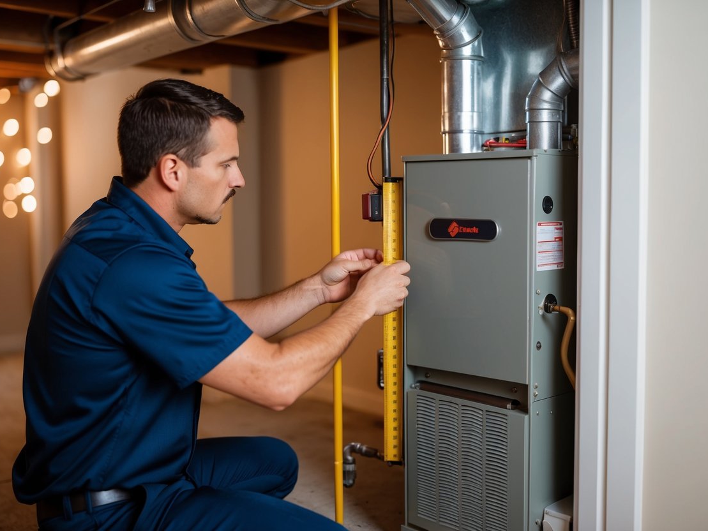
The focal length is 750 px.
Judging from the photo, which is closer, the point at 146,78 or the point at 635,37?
the point at 635,37

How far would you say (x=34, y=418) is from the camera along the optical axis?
157 centimetres

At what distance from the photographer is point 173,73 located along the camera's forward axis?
16.2ft

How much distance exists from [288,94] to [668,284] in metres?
3.18

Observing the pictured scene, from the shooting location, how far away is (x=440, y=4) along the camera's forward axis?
79.6 inches

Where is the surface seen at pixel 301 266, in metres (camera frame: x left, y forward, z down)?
(0.32, 4.50, 0.01)

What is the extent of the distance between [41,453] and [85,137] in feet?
16.2

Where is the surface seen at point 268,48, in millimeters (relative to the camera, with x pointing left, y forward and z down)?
(452, 3949, -1149)

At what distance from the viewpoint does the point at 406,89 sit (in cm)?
370

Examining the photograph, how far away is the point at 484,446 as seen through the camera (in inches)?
79.6

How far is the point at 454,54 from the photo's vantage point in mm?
2124

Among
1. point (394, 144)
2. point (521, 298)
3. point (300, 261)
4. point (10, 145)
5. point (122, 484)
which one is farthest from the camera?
point (10, 145)

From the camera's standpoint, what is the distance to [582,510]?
1.86m

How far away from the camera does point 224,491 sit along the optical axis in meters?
1.62

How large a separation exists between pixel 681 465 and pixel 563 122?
958mm

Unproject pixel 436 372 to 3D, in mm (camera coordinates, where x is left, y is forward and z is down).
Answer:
(-241, 2174, 310)

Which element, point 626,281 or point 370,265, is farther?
point 370,265

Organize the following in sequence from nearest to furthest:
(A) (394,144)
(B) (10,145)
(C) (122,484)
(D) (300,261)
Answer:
(C) (122,484)
(A) (394,144)
(D) (300,261)
(B) (10,145)

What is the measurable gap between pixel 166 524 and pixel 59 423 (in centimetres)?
31

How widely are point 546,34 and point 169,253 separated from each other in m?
1.26

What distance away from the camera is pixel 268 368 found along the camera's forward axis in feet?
5.00

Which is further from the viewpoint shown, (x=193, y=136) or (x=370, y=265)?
(x=370, y=265)

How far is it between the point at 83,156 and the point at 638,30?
5209 millimetres
